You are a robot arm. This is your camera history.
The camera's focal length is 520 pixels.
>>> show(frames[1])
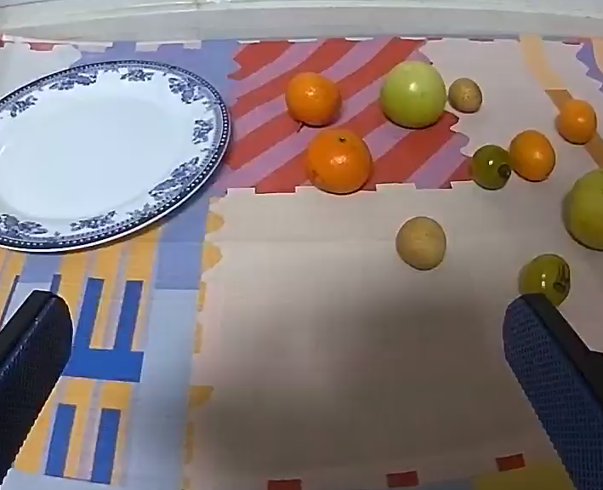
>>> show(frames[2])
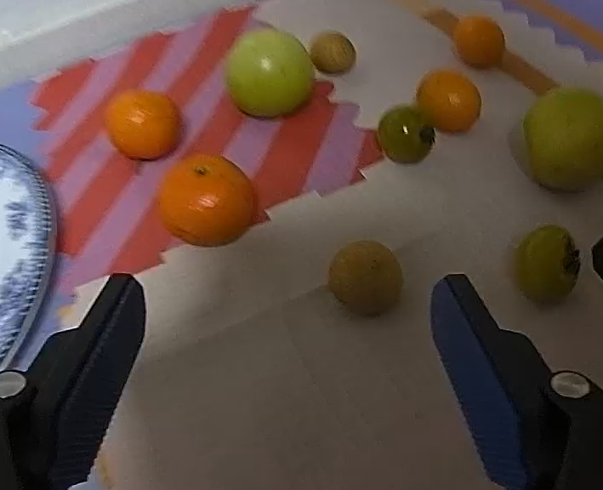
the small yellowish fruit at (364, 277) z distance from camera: 0.194 metres
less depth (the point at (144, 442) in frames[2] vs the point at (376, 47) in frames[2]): The point at (144, 442) in frames[2]
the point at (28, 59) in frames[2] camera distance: 0.313 metres
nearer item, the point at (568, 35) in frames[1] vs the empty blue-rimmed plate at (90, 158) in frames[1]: The empty blue-rimmed plate at (90, 158) in frames[1]
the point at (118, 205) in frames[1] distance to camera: 0.317 metres
